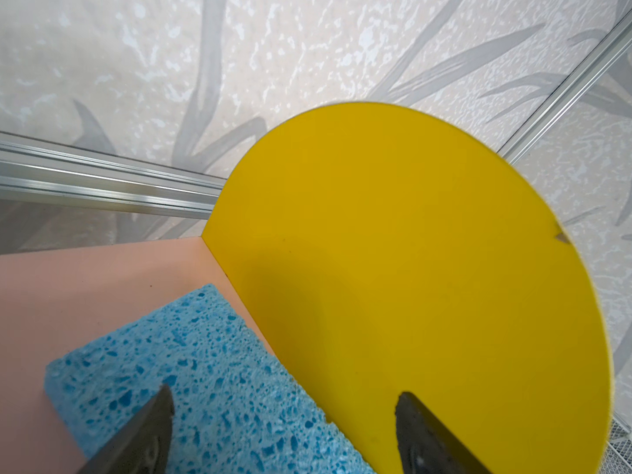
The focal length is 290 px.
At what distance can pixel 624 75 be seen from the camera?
551 mm

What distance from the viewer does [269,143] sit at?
15.7cm

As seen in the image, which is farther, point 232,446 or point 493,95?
point 493,95

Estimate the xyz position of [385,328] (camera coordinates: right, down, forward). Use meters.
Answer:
(0.029, 0.037, 0.129)

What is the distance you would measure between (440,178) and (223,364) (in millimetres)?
112

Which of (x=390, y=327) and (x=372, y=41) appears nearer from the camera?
(x=390, y=327)

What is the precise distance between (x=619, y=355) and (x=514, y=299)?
0.642m

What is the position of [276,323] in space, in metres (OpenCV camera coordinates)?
(-0.023, 0.046, 0.163)

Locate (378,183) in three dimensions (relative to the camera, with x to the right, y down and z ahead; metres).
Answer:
(0.025, -0.021, 0.126)

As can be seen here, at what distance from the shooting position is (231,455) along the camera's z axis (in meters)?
0.102

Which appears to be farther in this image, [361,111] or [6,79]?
[6,79]

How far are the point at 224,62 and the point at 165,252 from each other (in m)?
0.160

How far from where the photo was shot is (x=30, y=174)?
7.10 inches

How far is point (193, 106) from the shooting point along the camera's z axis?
0.806 ft

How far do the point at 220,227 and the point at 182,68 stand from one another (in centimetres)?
13.1

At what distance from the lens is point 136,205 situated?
233 mm

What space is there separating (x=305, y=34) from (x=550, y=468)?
298 mm

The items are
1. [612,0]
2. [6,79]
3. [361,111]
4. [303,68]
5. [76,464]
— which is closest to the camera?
[76,464]

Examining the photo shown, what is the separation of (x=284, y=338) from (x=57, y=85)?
0.720 feet

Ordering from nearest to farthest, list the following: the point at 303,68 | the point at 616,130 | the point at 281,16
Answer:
the point at 281,16
the point at 303,68
the point at 616,130

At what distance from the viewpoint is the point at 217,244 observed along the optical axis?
0.617 ft

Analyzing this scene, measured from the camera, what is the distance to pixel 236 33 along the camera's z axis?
0.229 m

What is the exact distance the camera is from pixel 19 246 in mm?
233
